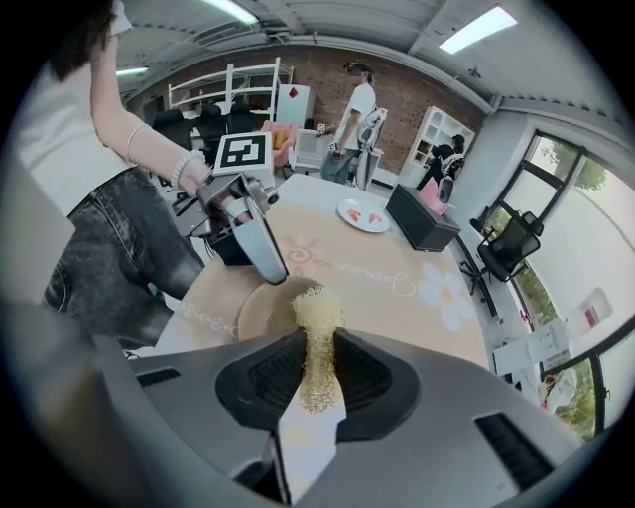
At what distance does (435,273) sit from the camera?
13.06 inches

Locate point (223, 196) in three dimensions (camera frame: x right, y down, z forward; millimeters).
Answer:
(-112, -70, 151)

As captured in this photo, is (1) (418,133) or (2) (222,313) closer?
(2) (222,313)

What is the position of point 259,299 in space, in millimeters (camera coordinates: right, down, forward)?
(-77, 55, 181)

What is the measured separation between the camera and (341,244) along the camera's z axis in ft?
1.091

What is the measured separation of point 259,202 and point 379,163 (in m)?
3.705

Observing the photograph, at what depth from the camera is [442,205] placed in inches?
13.57

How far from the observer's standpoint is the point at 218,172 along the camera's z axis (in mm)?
140

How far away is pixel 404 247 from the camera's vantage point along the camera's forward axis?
374 millimetres

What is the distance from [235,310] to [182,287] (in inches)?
11.48

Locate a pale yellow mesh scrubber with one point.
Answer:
(318, 320)

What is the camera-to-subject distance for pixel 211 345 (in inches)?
6.34

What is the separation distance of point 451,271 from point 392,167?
138.21 inches

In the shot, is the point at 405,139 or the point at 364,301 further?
the point at 405,139

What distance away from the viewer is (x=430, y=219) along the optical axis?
12.71 inches

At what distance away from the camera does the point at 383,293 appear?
0.880ft

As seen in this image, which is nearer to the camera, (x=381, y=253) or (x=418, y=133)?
(x=381, y=253)

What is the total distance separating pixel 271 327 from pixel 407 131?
3.862 meters
